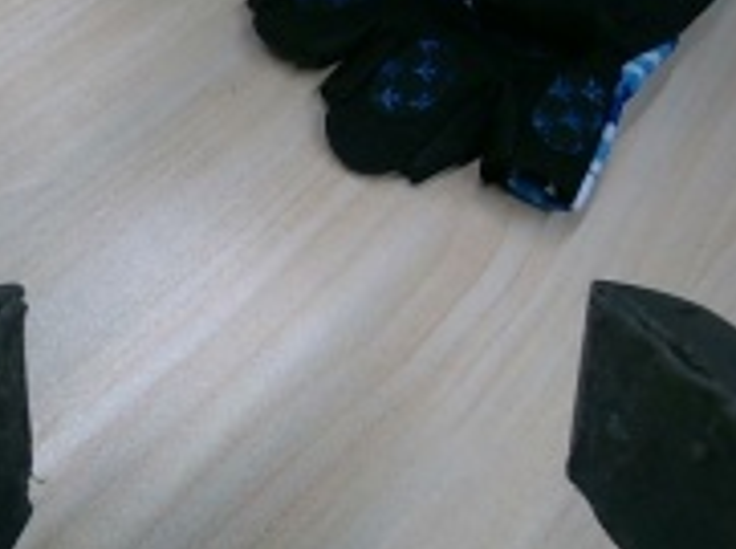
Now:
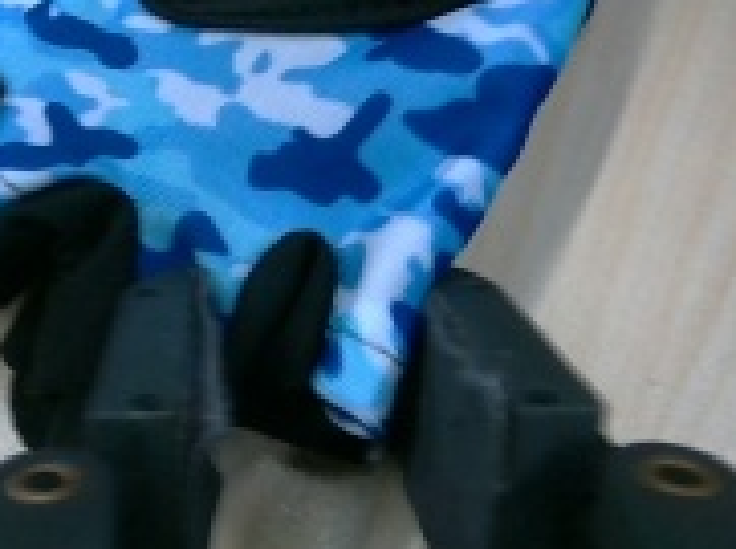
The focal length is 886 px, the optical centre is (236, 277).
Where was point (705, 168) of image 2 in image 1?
out of view
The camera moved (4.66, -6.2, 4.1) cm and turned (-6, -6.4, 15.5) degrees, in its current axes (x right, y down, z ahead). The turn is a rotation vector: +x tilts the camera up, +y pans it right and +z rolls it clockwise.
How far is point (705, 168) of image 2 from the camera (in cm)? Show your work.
In image 1: out of view, so can't triangulate
Estimated depth ≈ 12.7 cm
